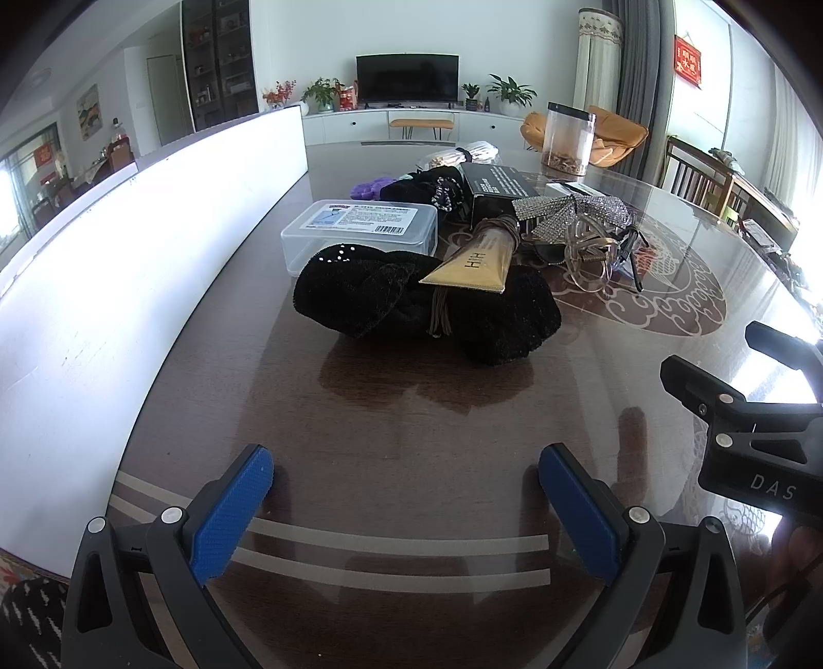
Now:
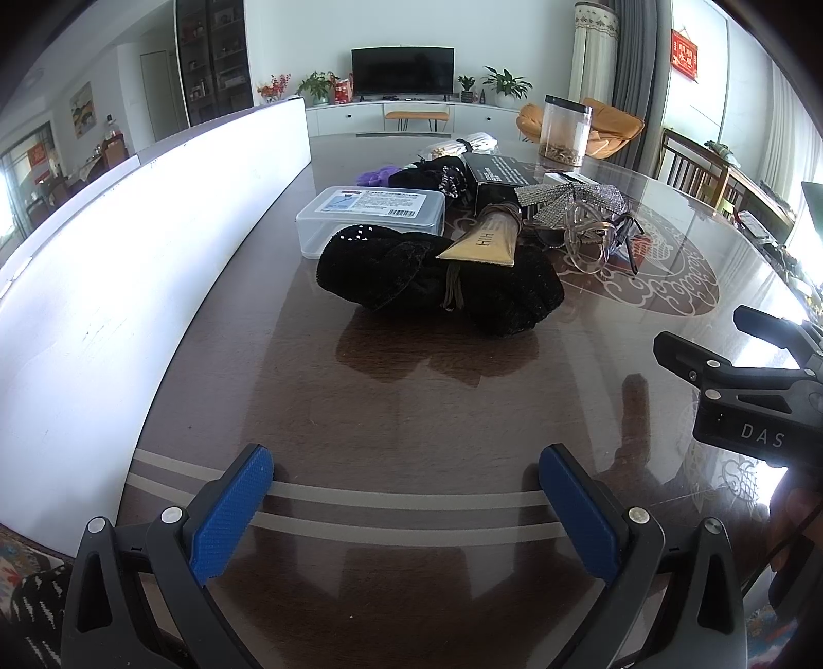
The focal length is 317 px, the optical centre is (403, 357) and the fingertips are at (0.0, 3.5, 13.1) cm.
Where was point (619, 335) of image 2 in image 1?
[620, 361]
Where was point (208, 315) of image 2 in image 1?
[192, 335]
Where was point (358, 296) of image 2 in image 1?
[336, 323]
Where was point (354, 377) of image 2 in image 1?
[332, 410]
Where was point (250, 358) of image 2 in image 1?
[230, 384]
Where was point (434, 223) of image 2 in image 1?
[423, 241]
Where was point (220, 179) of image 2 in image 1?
[209, 192]
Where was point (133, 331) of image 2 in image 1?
[114, 355]
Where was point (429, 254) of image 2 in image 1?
[413, 278]
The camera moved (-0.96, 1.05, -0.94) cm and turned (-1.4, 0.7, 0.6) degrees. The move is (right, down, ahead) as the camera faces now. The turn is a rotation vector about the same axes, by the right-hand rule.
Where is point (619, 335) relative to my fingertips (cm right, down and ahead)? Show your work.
Same point in image 1: (620, 361)
Lens distortion: too large to triangulate
Depth ~ 16.0 cm
Right of the camera ~ 13.1 cm
Down from the camera ~ -1.4 cm
Offset = (right, down, depth) - fingertips = (13.1, -1.4, 16.0) - (0.0, 3.5, 13.1) = (13.1, -4.9, 2.9) cm
If I closed now, would that point be between the fingertips? no
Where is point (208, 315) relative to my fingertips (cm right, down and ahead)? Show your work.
Same point in image 1: (192, 335)
Lens distortion: too large to triangulate
Depth ~ 17.4 cm
Right of the camera ~ -12.4 cm
Down from the camera ~ -2.7 cm
Offset = (right, down, depth) - fingertips = (-12.4, -2.7, 17.4) - (0.0, 3.5, 13.1) = (-12.4, -6.2, 4.3) cm
If I closed now, would that point be between the fingertips? no
